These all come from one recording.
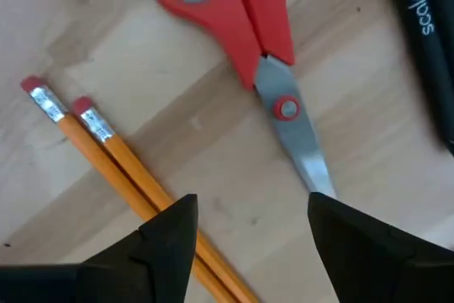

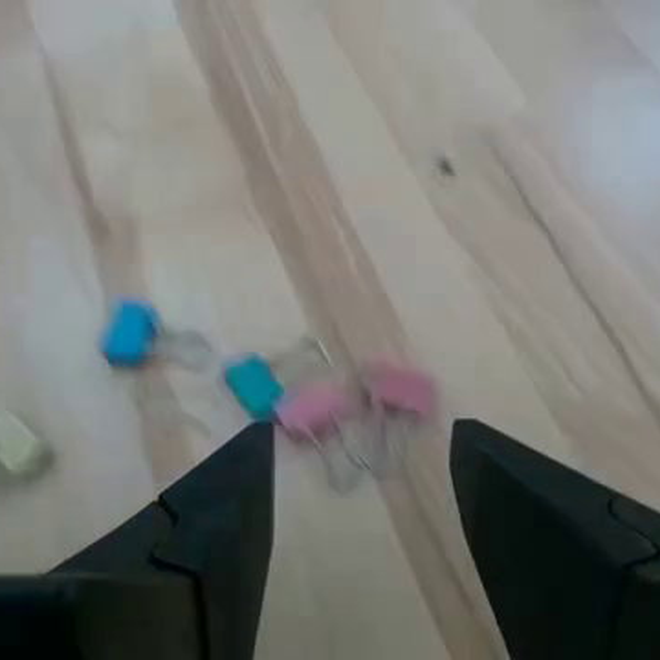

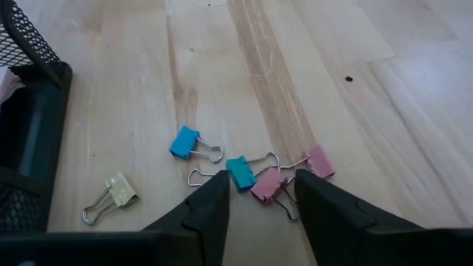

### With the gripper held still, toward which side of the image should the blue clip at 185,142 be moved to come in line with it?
right

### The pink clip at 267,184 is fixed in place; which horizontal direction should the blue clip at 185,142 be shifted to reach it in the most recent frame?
right

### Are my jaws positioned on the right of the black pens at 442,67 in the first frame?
No.

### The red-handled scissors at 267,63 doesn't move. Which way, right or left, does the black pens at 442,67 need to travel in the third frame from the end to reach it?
left

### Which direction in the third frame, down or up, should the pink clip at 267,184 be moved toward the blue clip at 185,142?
up

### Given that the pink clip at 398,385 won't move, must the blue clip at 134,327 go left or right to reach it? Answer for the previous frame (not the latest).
right

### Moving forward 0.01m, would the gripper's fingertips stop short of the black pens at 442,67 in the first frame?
Yes.

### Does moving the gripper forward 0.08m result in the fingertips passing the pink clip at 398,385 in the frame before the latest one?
Yes.

